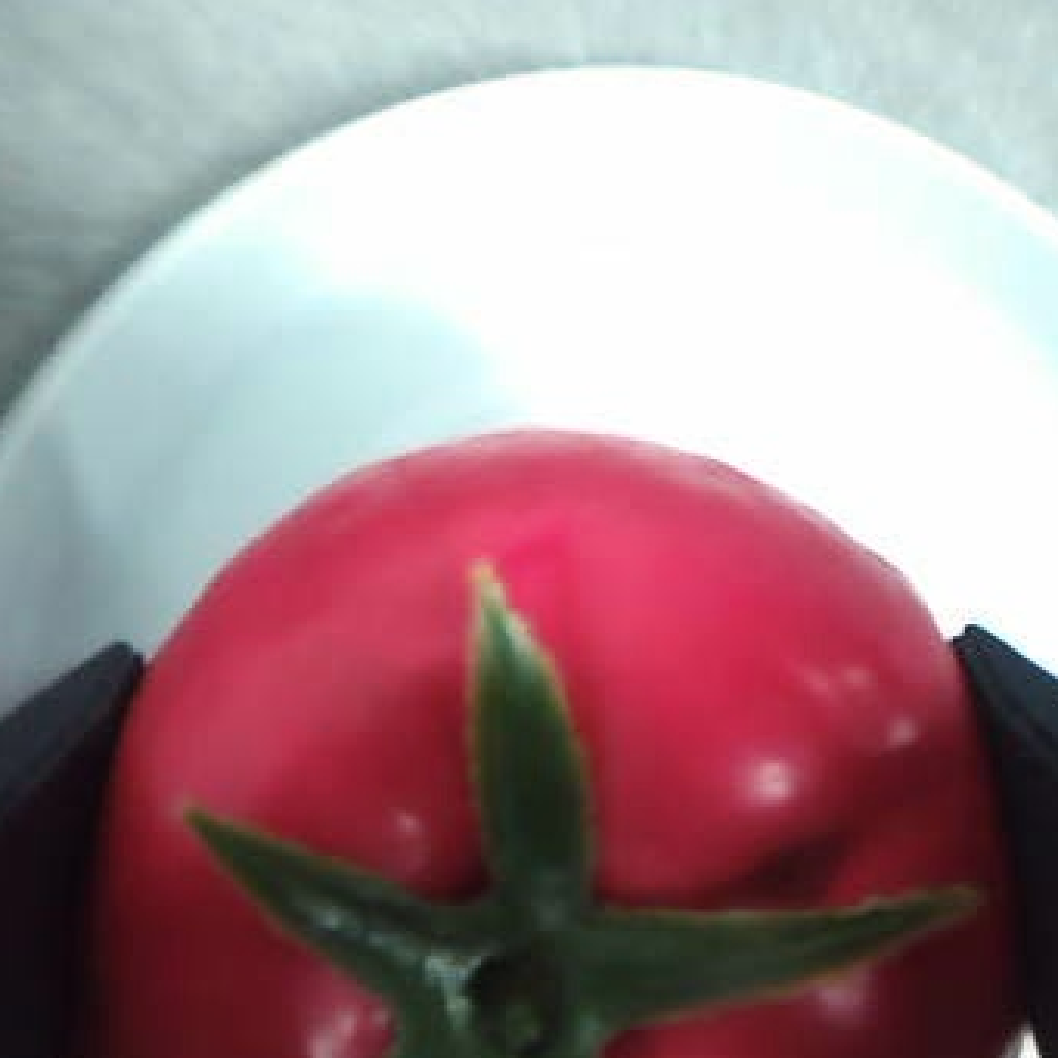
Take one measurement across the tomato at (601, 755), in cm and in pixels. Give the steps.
True size ≈ 6.7 cm
Edges: (119, 755), (981, 755)
Apparent size = 981 − 119 = 862 px
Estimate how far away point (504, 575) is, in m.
0.107
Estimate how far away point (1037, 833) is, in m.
0.102
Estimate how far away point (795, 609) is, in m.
0.109
